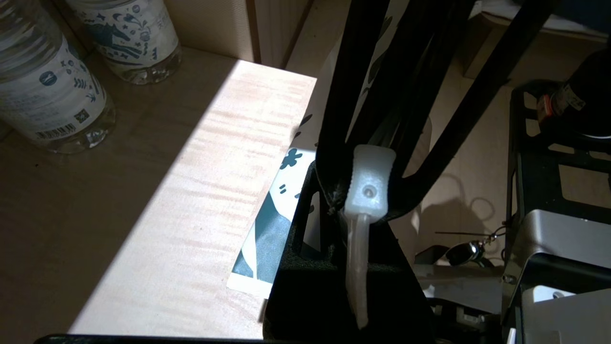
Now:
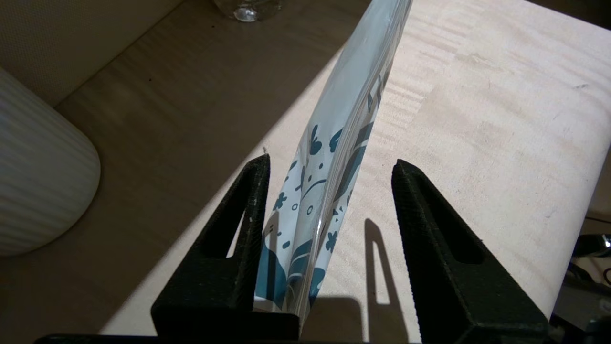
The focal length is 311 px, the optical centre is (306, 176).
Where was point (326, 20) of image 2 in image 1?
[157, 135]
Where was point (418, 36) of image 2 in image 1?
[246, 135]
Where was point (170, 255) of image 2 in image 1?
out of view
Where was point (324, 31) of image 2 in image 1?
[156, 148]
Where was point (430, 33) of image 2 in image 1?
[256, 129]
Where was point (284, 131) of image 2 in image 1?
[121, 269]
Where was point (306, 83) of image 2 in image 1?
[141, 209]
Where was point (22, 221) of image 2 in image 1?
out of view
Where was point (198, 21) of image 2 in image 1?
[19, 161]
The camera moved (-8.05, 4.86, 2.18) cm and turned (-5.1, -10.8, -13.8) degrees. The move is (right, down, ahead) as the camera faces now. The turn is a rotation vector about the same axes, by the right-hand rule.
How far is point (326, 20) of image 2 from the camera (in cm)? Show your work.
Match in image 1: (157, 135)
Lens distortion: small
Without the rotation = (157, 135) rotated by (5.1, 10.8, 13.8) degrees = (237, 84)
Disparity in x = 237 - 326 = -89 px
Pixels from centre = 237 - 306 = -69 px
Depth = (focal length × move right - pixels from centre × move ahead) / disparity = (311 × (-8.05) - (-69) × 2.18) / (-89) = (-2503.55 - (-150.42)) / (-89) = -2353.13 / (-89) = 26.4 cm
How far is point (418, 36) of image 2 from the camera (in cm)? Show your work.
Match in image 1: (246, 135)
Lens distortion: small
Without the rotation = (246, 135) rotated by (5.1, 10.8, 13.8) degrees = (319, 101)
Disparity in x = 319 - 418 = -99 px
Pixels from centre = 319 - 306 = 13 px
Depth = (focal length × move right - pixels from centre × move ahead) / disparity = (311 × (-8.05) - 13 × 2.18) / (-99) = (-2503.55 - 28.34) / (-99) = -2531.89 / (-99) = 25.6 cm
